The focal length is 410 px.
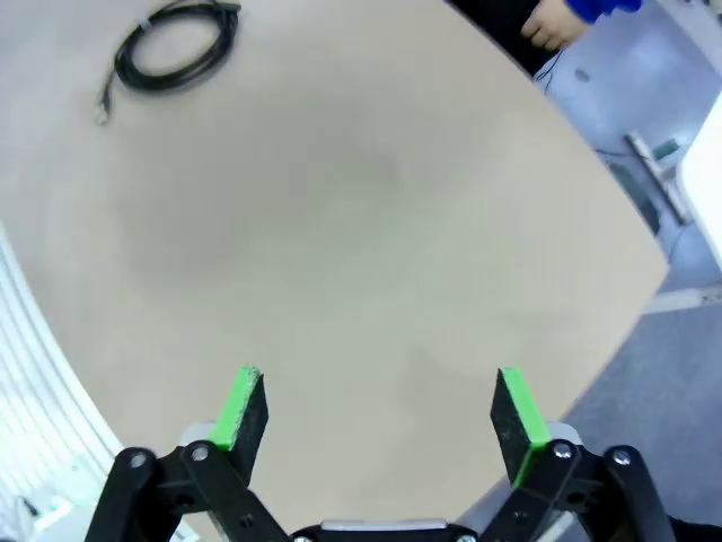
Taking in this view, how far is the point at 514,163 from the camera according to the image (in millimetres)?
404

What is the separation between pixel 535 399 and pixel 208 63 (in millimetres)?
482

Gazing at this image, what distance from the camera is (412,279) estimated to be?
0.372 meters

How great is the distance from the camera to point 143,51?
1.237 feet

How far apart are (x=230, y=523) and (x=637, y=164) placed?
6.673 ft

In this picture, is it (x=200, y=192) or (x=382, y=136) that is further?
(x=382, y=136)

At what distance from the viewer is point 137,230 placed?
34.9 cm

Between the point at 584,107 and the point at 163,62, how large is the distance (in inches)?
69.41

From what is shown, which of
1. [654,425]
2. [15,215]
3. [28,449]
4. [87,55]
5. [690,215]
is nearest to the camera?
[28,449]

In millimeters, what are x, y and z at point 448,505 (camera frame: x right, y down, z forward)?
(80, 208, 344)

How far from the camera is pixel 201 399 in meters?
0.334

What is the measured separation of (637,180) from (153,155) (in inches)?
73.86

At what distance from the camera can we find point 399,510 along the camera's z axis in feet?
1.111

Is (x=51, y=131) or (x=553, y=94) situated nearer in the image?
(x=51, y=131)

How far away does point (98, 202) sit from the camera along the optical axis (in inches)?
13.68

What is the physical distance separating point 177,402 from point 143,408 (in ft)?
0.116

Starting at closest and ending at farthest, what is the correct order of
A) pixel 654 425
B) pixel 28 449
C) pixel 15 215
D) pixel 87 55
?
pixel 28 449
pixel 15 215
pixel 87 55
pixel 654 425

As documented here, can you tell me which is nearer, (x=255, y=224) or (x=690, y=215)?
(x=255, y=224)

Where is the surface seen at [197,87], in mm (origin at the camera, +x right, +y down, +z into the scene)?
(-176, -209, 377)

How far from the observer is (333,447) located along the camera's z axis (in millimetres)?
341

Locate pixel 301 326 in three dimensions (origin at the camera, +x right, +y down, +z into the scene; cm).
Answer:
(-5.4, 3.7, 35.5)

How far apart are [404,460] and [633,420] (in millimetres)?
1456

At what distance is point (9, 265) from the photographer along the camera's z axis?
325mm
